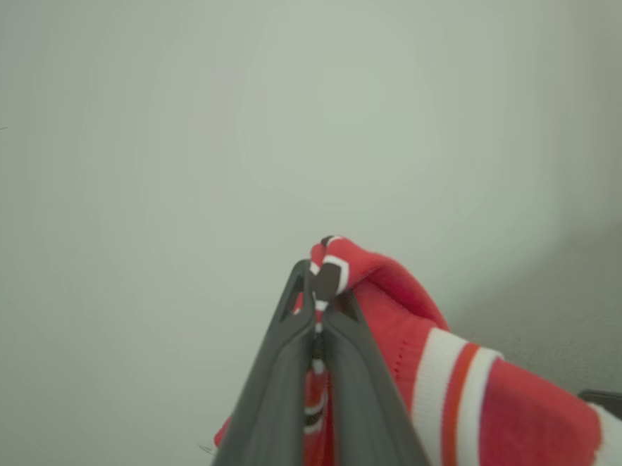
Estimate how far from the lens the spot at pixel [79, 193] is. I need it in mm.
I'd estimate 609 millimeters.
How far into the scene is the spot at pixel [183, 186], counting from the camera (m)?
0.667 meters from the camera.
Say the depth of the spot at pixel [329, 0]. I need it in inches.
Approximately 28.6 inches.
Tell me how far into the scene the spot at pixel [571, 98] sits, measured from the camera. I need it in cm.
103.4 centimeters or so.
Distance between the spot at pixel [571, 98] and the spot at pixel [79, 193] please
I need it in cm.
They're about 135.6 centimeters apart.
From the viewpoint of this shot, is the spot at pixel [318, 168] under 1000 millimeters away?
yes
